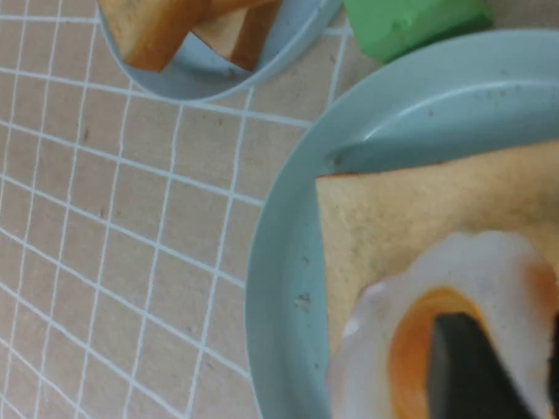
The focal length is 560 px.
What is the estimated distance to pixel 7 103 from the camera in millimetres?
458

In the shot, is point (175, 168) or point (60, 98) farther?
point (60, 98)

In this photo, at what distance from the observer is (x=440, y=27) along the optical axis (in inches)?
7.24

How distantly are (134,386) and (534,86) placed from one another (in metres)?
0.267

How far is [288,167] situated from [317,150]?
0.53 inches

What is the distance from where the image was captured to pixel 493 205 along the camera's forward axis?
0.164 metres

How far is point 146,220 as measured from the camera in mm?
327

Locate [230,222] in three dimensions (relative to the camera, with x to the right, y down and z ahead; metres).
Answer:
(-0.025, 0.006, 0.281)

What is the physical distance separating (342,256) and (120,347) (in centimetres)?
19.4

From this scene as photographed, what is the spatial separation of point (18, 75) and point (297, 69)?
0.290 m

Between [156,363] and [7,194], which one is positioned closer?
[156,363]

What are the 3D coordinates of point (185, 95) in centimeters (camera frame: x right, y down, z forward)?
(-4.7, -5.7, 28.1)

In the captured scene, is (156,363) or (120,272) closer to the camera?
(156,363)

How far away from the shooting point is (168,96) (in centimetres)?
28.3

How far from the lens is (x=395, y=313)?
0.530 ft

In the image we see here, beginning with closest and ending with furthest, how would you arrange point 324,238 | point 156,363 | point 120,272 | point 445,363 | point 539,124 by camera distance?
point 445,363 < point 539,124 < point 324,238 < point 156,363 < point 120,272

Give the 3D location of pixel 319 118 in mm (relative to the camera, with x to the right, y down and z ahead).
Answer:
(16, -35, 218)

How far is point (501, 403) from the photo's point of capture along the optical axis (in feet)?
0.275

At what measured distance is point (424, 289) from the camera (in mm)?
156

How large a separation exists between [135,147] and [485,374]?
283 millimetres

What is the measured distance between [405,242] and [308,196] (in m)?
0.061

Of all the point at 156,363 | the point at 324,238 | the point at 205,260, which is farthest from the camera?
the point at 156,363

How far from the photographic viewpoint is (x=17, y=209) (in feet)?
1.443
